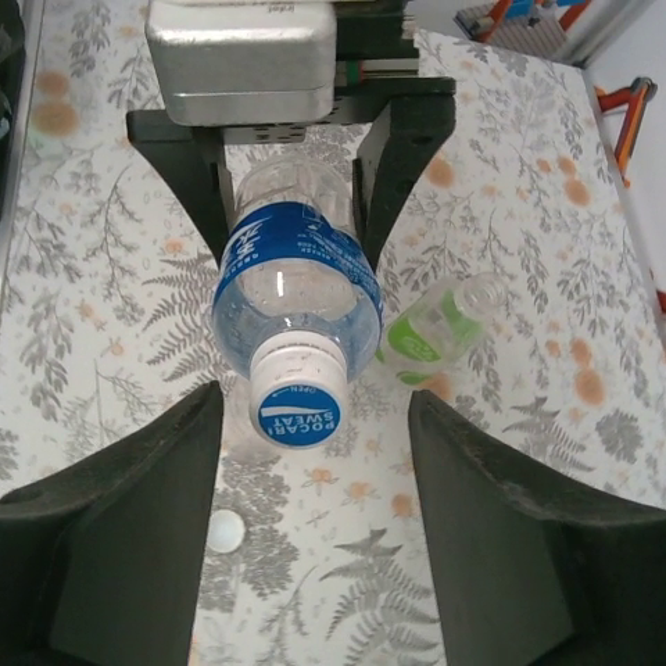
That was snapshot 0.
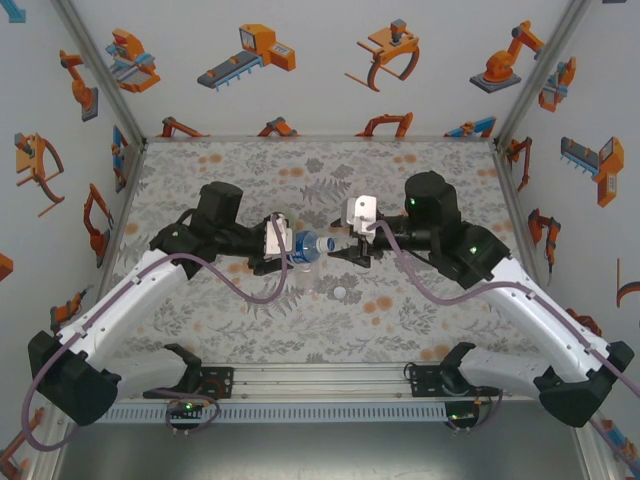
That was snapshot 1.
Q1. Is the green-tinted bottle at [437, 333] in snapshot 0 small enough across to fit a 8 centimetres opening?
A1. yes

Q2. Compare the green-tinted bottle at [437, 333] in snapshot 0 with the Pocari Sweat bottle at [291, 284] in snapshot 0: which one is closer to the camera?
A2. the Pocari Sweat bottle

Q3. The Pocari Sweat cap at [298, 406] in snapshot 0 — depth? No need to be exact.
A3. roughly 16 centimetres

